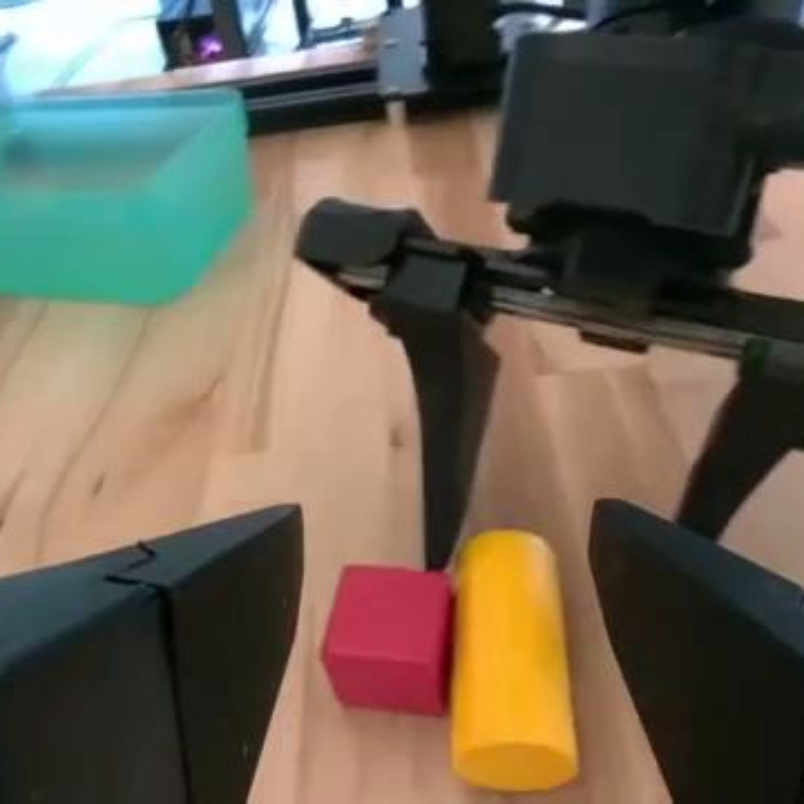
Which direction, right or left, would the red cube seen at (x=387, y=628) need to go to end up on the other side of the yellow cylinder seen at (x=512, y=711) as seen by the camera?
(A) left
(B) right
B
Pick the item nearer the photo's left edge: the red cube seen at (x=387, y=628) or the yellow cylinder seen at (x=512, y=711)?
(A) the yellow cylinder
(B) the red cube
B
